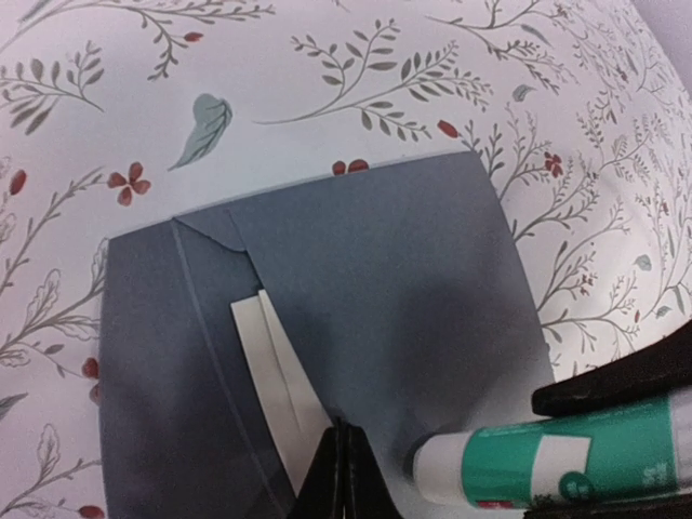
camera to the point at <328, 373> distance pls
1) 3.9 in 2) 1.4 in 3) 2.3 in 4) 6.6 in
1

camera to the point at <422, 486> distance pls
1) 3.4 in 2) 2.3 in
1

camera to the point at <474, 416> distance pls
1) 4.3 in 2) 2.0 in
1

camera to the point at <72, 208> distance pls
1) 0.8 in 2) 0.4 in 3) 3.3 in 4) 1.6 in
3

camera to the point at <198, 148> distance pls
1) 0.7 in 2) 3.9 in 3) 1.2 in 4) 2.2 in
2

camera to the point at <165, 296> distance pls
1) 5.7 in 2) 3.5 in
2

